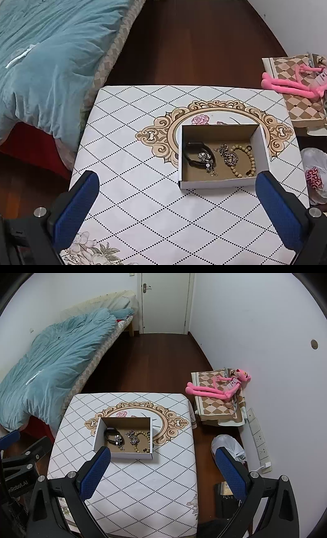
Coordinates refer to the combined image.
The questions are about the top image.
The distance from the camera to the bench near x=143, y=215 is 37.0 cm.
The distance from the bench near x=143, y=215 to point x=153, y=67 is 106.9 cm.
Depth-wise, of point x=85, y=17 and point x=68, y=65, the nearer is point x=68, y=65.
Point x=153, y=67 lies at roughly 124.2 cm from the camera.
From the lens, point x=49, y=72 is about 41.2 cm away.
From where the picture was taken, point x=166, y=43 is about 137.6 cm away.
Point x=166, y=43 and point x=68, y=65 are 110.8 cm apart.
From the viewpoint of this photo, point x=152, y=222 is 36.1 cm away.
